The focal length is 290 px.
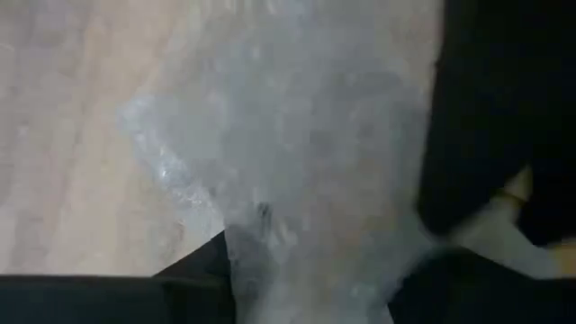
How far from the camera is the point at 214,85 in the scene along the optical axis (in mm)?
182

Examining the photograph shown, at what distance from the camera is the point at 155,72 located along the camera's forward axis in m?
0.183

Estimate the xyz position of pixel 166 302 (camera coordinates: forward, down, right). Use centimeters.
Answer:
(3.5, 1.7, -1.5)

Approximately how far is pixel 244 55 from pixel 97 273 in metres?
0.184

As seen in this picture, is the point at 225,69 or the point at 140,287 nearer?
the point at 140,287

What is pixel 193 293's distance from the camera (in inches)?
1.60

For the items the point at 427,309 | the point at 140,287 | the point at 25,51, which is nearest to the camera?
the point at 140,287

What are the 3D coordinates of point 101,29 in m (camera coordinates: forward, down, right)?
(0.175, -0.081, -0.113)

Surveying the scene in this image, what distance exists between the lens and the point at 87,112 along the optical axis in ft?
0.607

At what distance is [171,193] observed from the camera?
196 mm

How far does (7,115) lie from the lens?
18.2 cm

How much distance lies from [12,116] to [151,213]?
0.341 feet

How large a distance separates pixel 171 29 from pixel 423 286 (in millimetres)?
189

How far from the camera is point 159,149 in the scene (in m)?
0.189

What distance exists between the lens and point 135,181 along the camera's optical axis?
0.196 m

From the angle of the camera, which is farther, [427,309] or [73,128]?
[73,128]

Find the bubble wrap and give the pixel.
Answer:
(269, 238)

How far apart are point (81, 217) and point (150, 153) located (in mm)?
69
